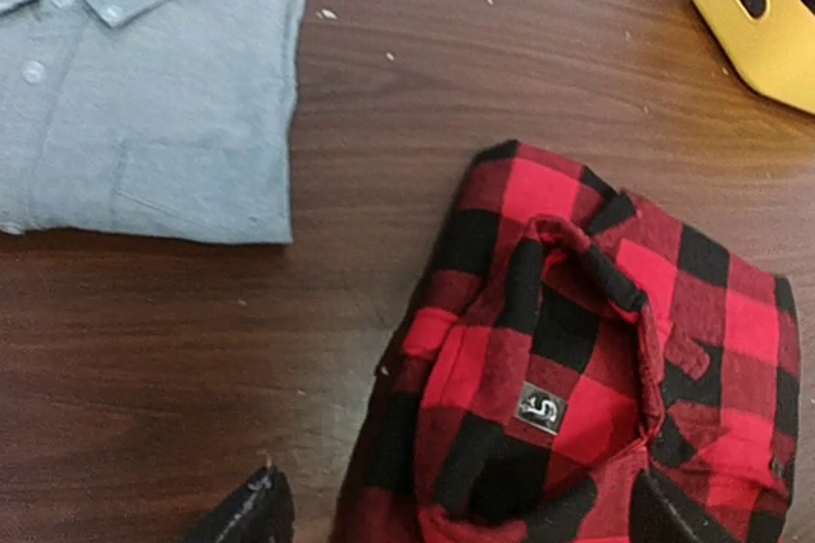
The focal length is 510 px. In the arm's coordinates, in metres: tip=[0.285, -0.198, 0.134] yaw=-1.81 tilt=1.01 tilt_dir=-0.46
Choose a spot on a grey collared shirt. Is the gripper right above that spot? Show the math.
Grey collared shirt: at (124, 71)
Where the gripper would land: (371, 503)
Error right in the image ≈ -0.146 m
Error up in the image ≈ 0.173 m
Image right, in the arm's axes = (cos(yaw), sin(yaw)) = (cos(-1.81), sin(-1.81)) = (-0.237, -0.972)
Image up, in the arm's axes = (-sin(yaw), cos(yaw)) = (0.972, -0.237)
Move = error right × image right + error up × image up = -0.146 × (-0.237, -0.972) + 0.173 × (0.972, -0.237) = (0.203, 0.101) m
Goal = tip + move = (0.285, -0.198) + (0.203, 0.101) = (0.488, -0.097) m
Distance to move = √(0.203² + 0.101²) = 0.227 m
Lined up (within 0.02 m)? 0.227 ≥ 0.02, so no
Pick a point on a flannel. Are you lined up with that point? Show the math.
Flannel: at (589, 343)
Where the gripper would land: (371, 503)
Error right in the image ≈ 0.095 m
Error up in the image ≈ 0.072 m
Image right, in the arm's axes = (cos(yaw), sin(yaw)) = (cos(-1.81), sin(-1.81)) = (-0.237, -0.972)
Image up, in the arm's axes = (-sin(yaw), cos(yaw)) = (0.972, -0.237)
Move = error right × image right + error up × image up = 0.095 × (-0.237, -0.972) + 0.072 × (0.972, -0.237) = (0.047, -0.109) m
Goal = tip + move = (0.285, -0.198) + (0.047, -0.109) = (0.332, -0.307) m
Distance to move = √(0.047² + (-0.109)²) = 0.119 m
Lined up (within 0.02 m)? 0.119 ≥ 0.02, so no
